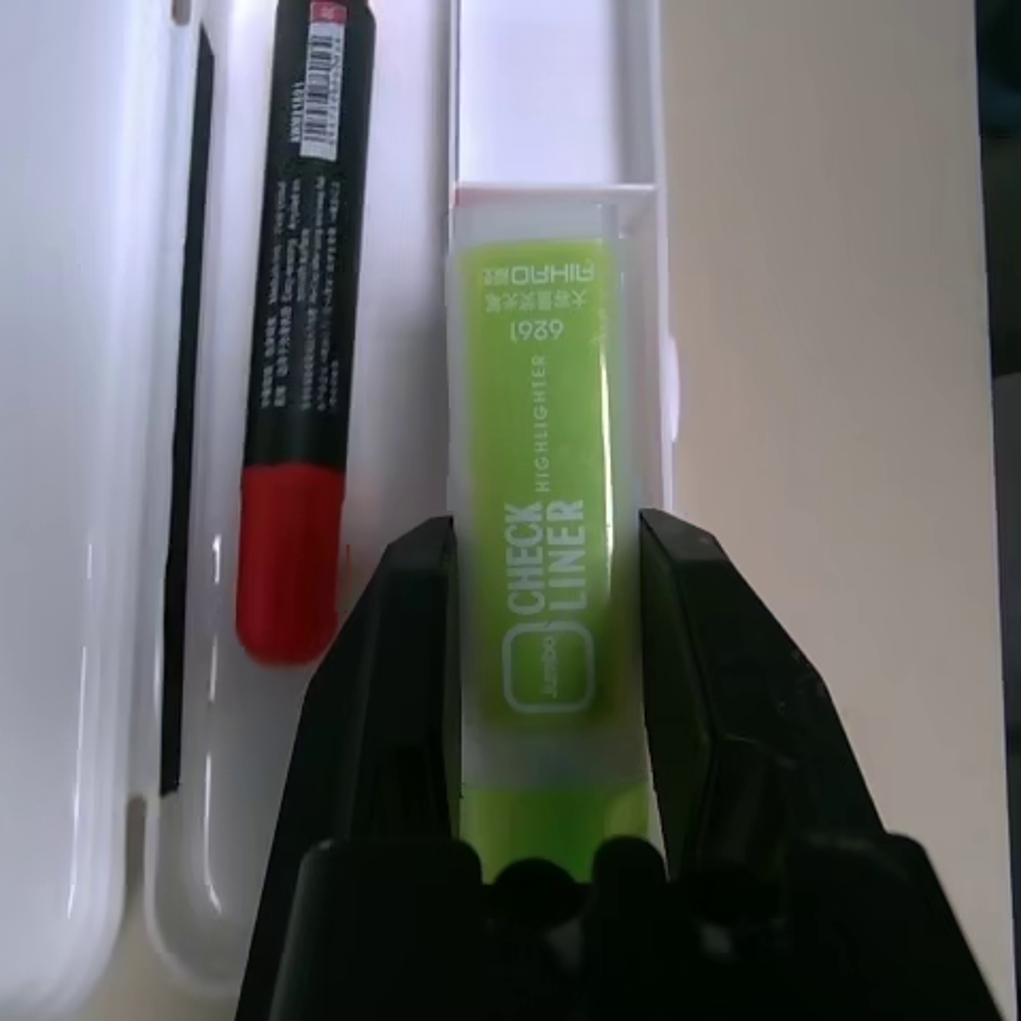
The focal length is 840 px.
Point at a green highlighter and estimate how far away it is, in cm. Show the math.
Location: (541, 447)
Edge pixels: (461, 541), (637, 537)
Size in the image = sqrt((637 - 461)^2 + (541 - 537)^2) = 176 px
Physical size ≈ 2.3 cm
Distance = focal length * physical size / size in the image = 840 * 2.3 / 176 = 11.0 cm
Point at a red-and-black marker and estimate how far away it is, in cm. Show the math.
Location: (324, 37)
Edge pixels: (255, 327), (354, 334)
Size in the image = sqrt((354 - 255)^2 + (334 - 327)^2) = 99 px
Physical size ≈ 1.7 cm
Distance = focal length * physical size / size in the image = 840 * 1.7 / 99 = 14.4 cm
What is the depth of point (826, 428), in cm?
15.6
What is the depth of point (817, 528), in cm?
15.3
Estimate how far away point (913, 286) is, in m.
0.161
